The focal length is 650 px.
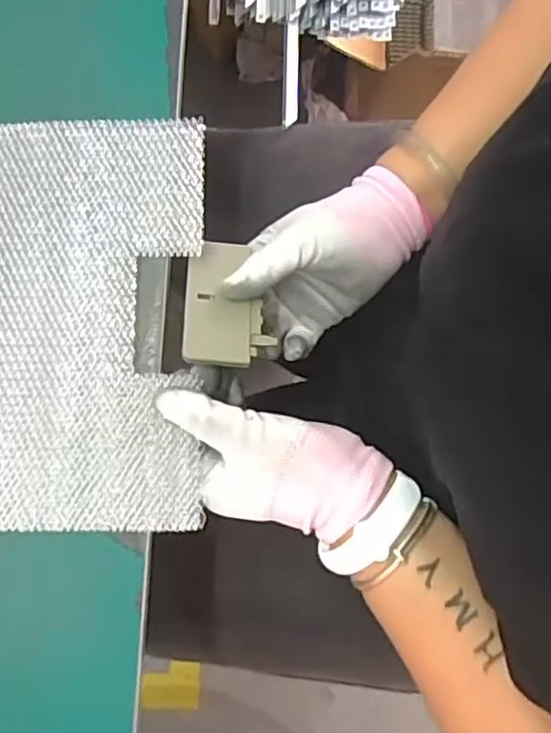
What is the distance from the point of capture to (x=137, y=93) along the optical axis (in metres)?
0.49

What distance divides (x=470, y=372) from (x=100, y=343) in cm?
21.2

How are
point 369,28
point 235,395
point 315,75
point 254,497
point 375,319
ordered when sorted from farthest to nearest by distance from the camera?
point 315,75 > point 369,28 > point 375,319 > point 235,395 > point 254,497

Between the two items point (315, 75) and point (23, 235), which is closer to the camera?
point (23, 235)

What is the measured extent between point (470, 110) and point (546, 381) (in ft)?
0.71

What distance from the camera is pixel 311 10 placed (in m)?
0.60

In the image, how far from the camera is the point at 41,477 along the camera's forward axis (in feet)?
1.23

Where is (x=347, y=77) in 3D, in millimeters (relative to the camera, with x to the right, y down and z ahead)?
(131, -521, 1128)

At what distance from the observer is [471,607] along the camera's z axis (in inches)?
14.45

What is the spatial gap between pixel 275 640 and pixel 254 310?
275 millimetres

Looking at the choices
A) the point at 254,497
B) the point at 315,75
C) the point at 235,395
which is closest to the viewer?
the point at 254,497

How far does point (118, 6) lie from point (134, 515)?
0.36 metres

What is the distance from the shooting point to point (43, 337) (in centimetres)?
38.5

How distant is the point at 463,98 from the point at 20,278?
301 millimetres

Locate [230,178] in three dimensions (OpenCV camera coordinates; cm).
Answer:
(-4.1, -17.3, 57.8)

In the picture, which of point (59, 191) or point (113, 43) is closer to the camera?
point (59, 191)

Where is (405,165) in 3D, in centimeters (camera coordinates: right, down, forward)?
(8.6, -13.4, 42.7)

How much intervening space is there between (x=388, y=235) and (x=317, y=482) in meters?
0.16

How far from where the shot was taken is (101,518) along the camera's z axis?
379mm

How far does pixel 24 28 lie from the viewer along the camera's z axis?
0.43m

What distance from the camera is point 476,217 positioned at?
0.30 metres

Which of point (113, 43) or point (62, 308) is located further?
point (113, 43)

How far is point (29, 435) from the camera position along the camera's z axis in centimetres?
37.8
